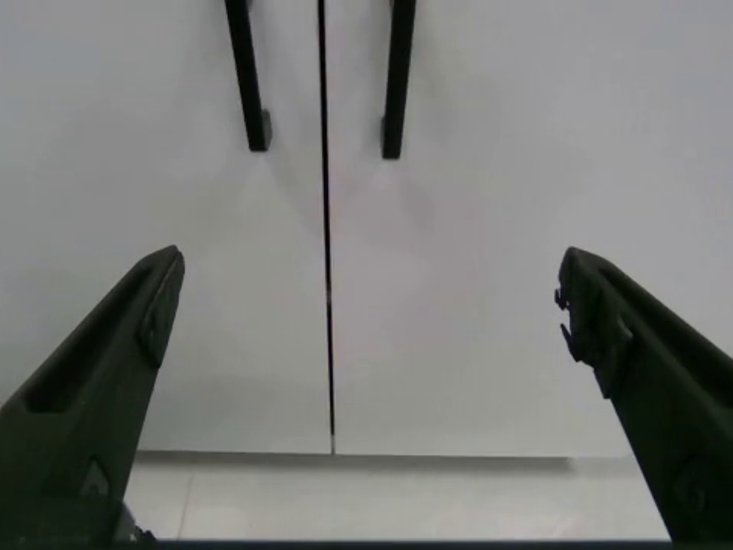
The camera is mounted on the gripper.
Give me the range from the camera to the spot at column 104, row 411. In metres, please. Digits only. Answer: 0.078
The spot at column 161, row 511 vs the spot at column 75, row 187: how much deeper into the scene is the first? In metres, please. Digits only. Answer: 0.362
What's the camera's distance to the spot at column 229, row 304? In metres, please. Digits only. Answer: 0.398
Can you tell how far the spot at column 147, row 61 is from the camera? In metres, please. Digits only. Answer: 0.262
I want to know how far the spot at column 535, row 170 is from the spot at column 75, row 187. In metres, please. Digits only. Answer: 0.297
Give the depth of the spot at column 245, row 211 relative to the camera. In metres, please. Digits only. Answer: 0.334
